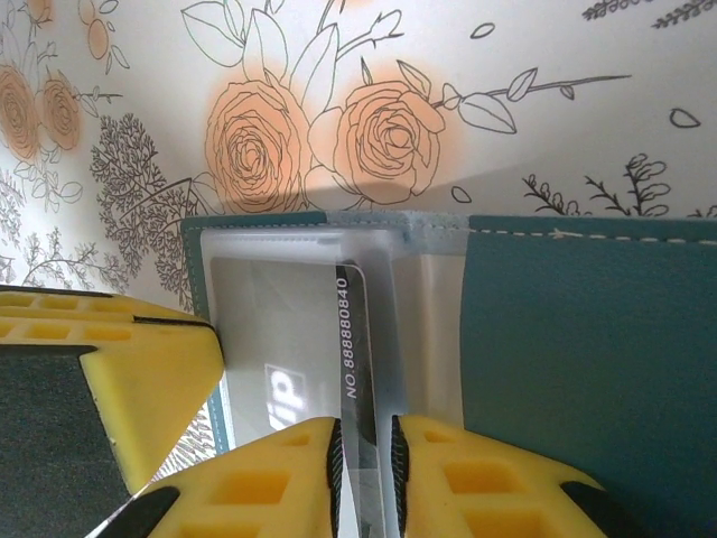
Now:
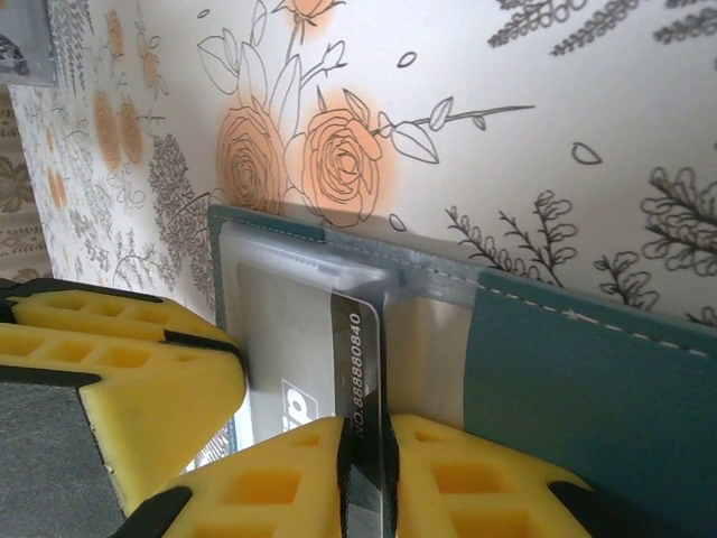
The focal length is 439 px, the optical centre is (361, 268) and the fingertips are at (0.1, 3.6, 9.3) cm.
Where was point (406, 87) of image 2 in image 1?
[480, 59]
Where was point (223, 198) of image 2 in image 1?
[213, 183]
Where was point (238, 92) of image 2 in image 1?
[243, 64]
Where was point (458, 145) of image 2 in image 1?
[541, 114]
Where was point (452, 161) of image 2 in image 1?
[532, 131]
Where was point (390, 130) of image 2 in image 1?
[457, 102]
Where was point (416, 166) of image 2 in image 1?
[488, 137]
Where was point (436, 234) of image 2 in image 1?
[509, 203]
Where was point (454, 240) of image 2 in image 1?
[530, 207]
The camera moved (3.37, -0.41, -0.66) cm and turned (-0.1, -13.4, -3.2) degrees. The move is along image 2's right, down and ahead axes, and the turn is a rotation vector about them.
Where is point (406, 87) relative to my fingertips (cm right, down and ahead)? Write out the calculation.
Match in image 1: (480, 59)
Lens distortion: small
With the camera's turn undone = (480, 59) rotated by (0.1, 13.4, 3.2) degrees = (614, 47)
Parallax in x = 614 - 406 = 208 px
Pixels from centre = 614 - 361 = 253 px
Depth = (focal length · move right - pixels from centre · move ahead) / parallax = (439 · 3.37 - 253 · (-0.66)) / 208 = (1479.43 - (-166.98)) / 208 = 1646.41 / 208 = 7.9 cm
Right of the camera = (x - centre x) · depth / focal length = (406 - 361) · 7.9 / 439 = 0.8 cm
Down from the camera = (y - centre y) · depth / focal length = (87 - 268) · 7.9 / 439 = -3.3 cm
From the fingertips = (right, down, depth) - fingertips = (0.8, -3.3, 7.9) - (0.1, 3.6, 9.3) = (0.7, -6.9, -1.4) cm
Between the fingers? no
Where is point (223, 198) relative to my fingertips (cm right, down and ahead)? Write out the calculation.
Match in image 1: (213, 183)
Lens distortion: small
With the camera's turn undone = (213, 183) rotated by (0.1, 13.4, 3.2) degrees = (325, 181)
Parallax in x = 325 - 223 = 102 px
Pixels from centre = 325 - 361 = -36 px
Depth = (focal length · move right - pixels from centre · move ahead) / parallax = (439 · 3.37 - (-36) · (-0.66)) / 102 = (1479.43 - 23.76) / 102 = 1455.67 / 102 = 14.3 cm
Right of the camera = (x - centre x) · depth / focal length = (223 - 361) · 14.3 / 439 = -4.5 cm
Down from the camera = (y - centre y) · depth / focal length = (198 - 268) · 14.3 / 439 = -2.3 cm
From the fingertips = (right, down, depth) - fingertips = (-4.5, -2.3, 14.3) - (0.1, 3.6, 9.3) = (-4.6, -5.9, 5.0) cm
Between the fingers? no
